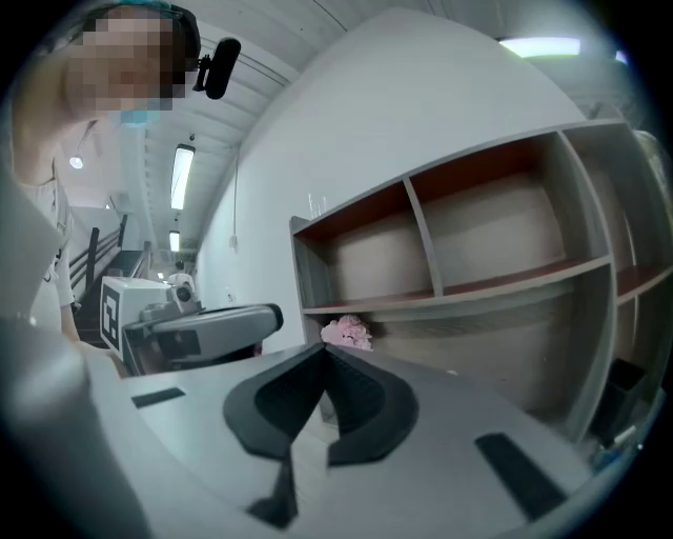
Between point 444,273 and point 222,184, the one more in the foreground is point 444,273.
The scene depth at point 298,141 is 68.0 cm.
In terms of distance to the camera, between point 362,253 and point 241,313 the larger belongs to point 362,253.
The camera sees point 410,238 at a depth of 35.3 cm.
The depth of point 347,264 is 47.2 cm.
As the crow flies, point 362,253 to point 410,238 is 13.8 cm.
